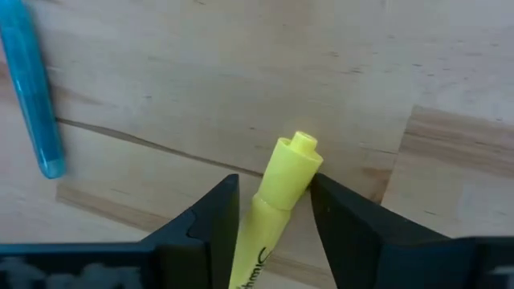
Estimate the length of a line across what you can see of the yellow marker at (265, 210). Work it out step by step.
True size: about 1.6 cm
Opposite edges: (252, 203), (287, 221)
Size in the image = sqrt((287 - 252)^2 + (221 - 203)^2) = 39 px
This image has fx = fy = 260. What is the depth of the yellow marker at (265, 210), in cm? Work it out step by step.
Distance from the camera = focal length * true size / size in the image = 260 * 1.6 / 39 = 10.7 cm
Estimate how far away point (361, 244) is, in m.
0.07
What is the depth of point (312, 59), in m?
0.10
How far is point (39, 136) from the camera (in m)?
0.12
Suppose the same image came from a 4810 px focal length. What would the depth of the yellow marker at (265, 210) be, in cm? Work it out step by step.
Distance from the camera = focal length * true size / size in the image = 4810 * 1.6 / 39 = 197.3 cm
